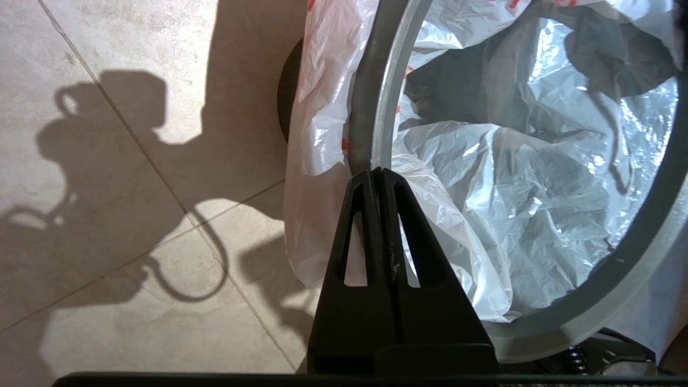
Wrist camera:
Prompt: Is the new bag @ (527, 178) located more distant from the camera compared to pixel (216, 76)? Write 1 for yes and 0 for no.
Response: 0

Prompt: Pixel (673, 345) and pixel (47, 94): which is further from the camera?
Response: Pixel (673, 345).

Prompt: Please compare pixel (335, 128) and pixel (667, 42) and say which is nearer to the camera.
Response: Pixel (335, 128).

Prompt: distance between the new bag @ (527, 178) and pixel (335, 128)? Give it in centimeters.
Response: Approx. 17.1cm.

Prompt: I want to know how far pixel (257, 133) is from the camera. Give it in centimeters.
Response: Approx. 39.6cm.

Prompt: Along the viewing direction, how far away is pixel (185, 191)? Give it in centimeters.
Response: Approx. 38.5cm.

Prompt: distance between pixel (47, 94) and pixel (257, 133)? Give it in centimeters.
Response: Approx. 19.1cm.

